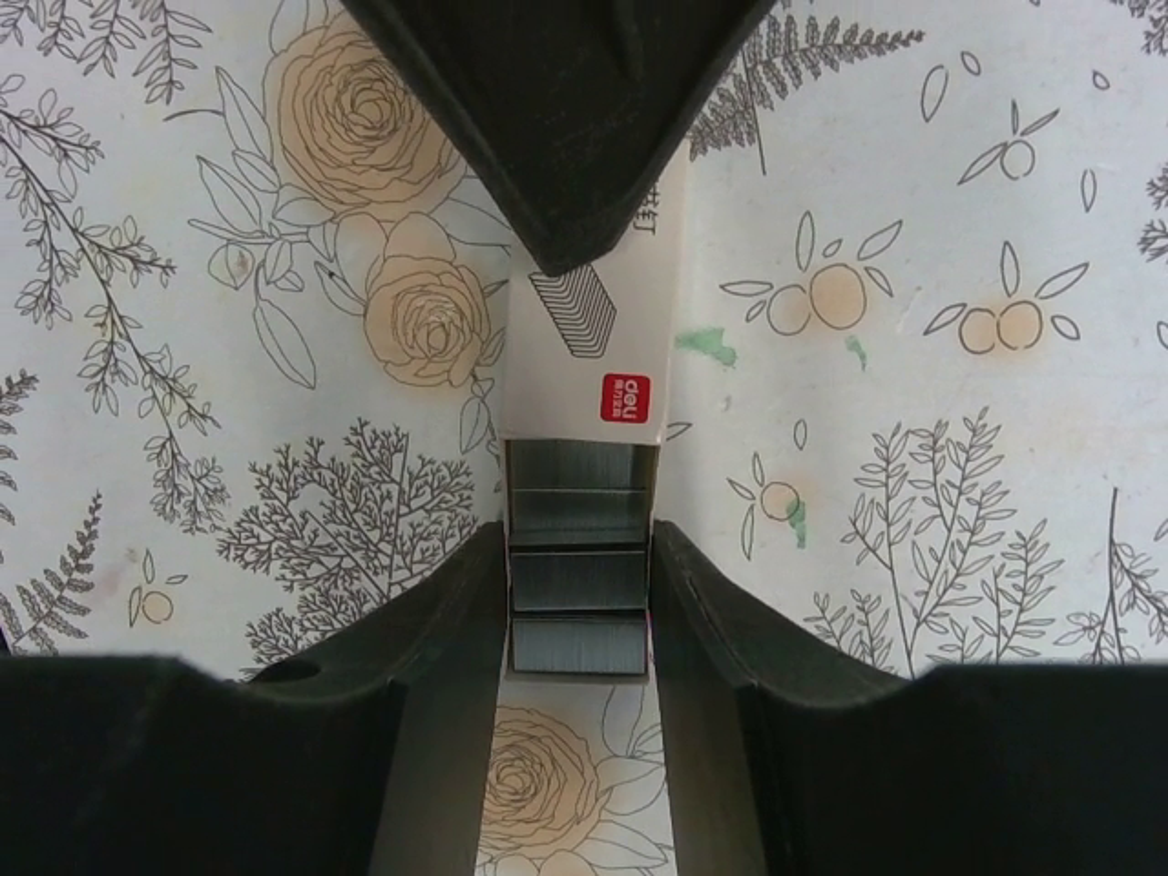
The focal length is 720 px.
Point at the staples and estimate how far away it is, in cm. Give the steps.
Pixel: (581, 566)
Endpoints: (501, 407), (665, 420)
Span in the image = sqrt((665 - 501)^2 + (420 - 407)^2) = 165 px
True span: about 3.0 cm
Distance = focal length * true span / span in the image = 720 * 3.0 / 165 = 13.1 cm
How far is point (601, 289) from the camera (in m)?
0.125
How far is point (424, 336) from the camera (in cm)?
14.7
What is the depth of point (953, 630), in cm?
15.3
